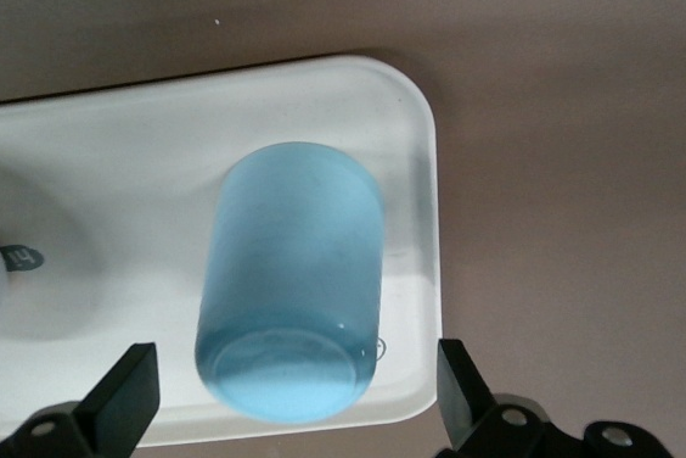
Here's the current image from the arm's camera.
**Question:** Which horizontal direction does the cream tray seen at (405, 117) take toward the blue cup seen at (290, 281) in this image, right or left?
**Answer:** left

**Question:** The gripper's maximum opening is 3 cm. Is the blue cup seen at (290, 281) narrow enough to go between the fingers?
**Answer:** nope

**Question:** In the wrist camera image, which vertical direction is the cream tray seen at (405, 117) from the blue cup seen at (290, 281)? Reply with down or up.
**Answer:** up

